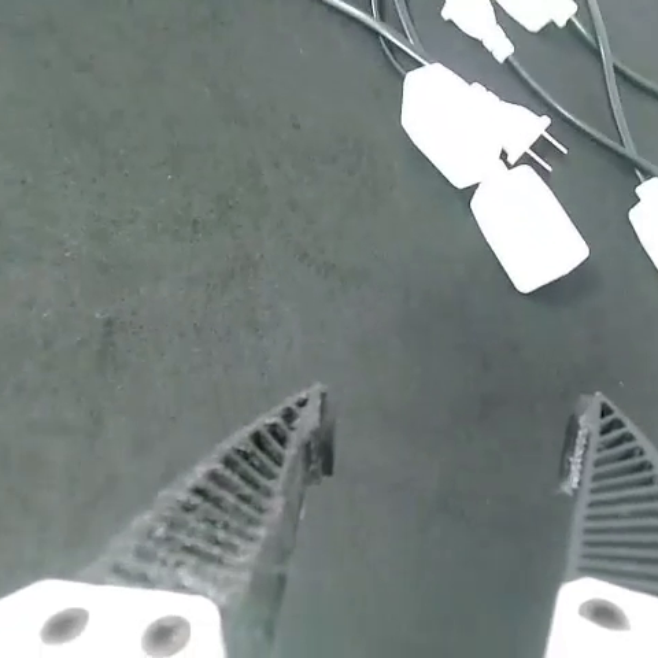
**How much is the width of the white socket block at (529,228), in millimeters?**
approx. 36 mm

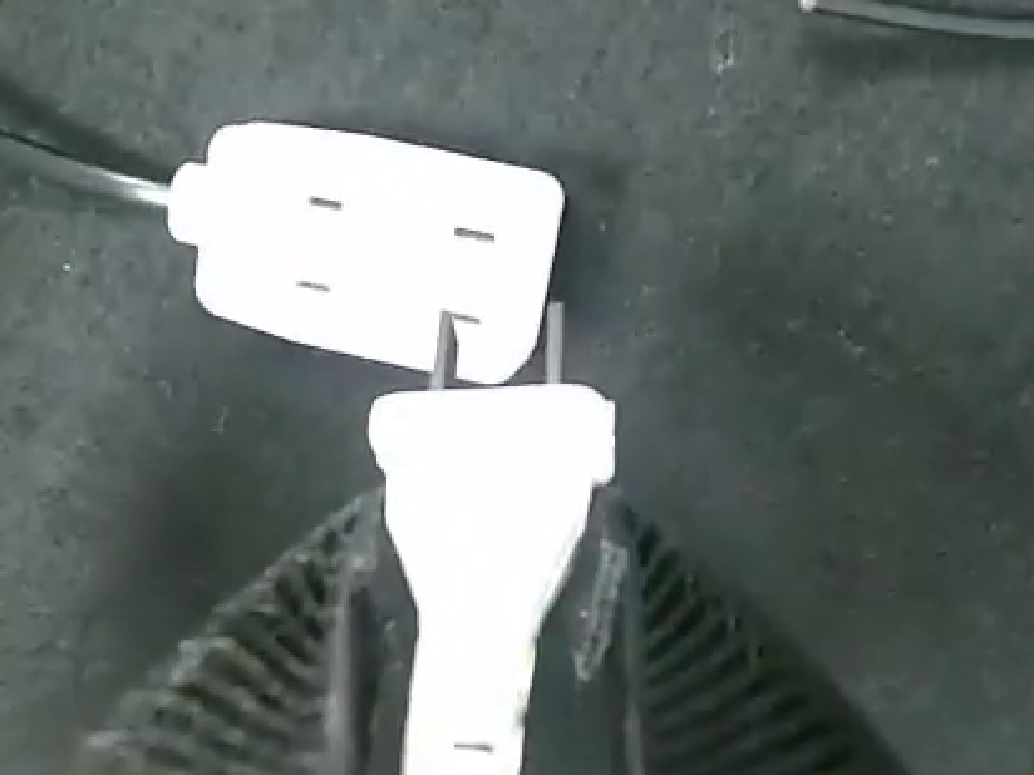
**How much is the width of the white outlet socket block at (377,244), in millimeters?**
approx. 31 mm

